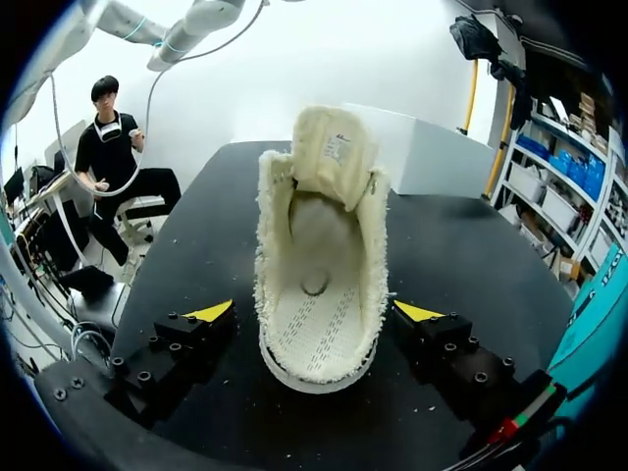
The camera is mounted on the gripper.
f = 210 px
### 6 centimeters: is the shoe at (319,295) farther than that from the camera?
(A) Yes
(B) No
A

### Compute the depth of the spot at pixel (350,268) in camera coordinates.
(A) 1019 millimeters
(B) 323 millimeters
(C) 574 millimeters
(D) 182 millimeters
D

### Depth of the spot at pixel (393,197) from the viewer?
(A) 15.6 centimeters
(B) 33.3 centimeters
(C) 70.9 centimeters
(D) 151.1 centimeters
B

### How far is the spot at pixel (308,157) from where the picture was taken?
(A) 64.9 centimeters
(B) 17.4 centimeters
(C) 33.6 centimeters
B

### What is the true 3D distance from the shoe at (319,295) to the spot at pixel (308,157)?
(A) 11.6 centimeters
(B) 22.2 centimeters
A

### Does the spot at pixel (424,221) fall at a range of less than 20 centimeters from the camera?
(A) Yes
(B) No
B

